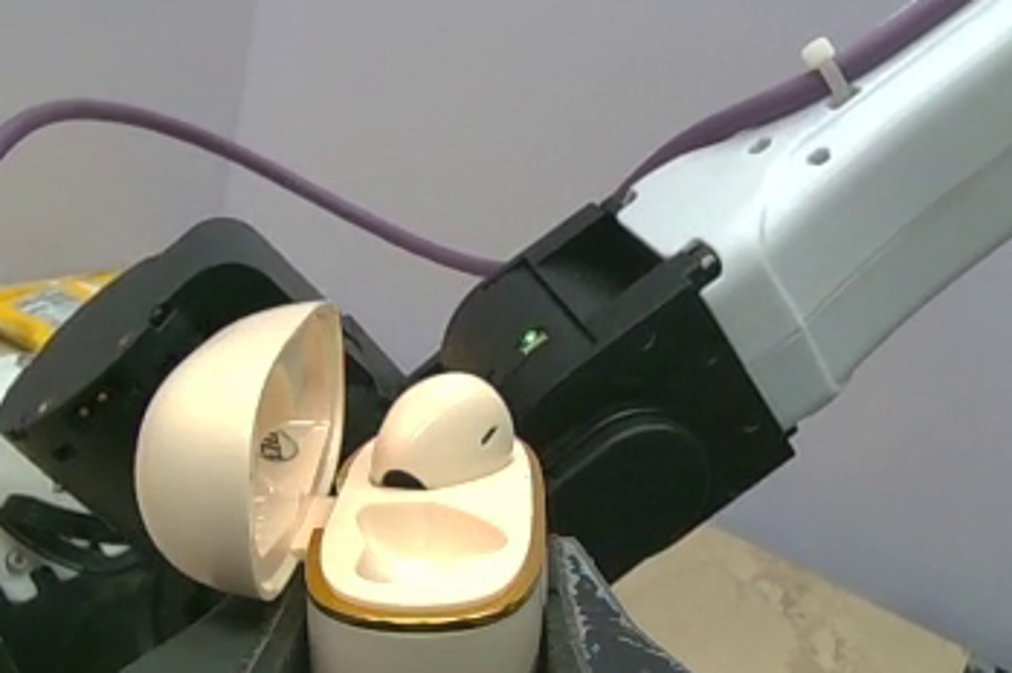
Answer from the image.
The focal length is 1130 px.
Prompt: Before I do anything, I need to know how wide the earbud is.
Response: 1.5 centimeters

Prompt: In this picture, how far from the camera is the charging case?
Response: 10.5 centimeters

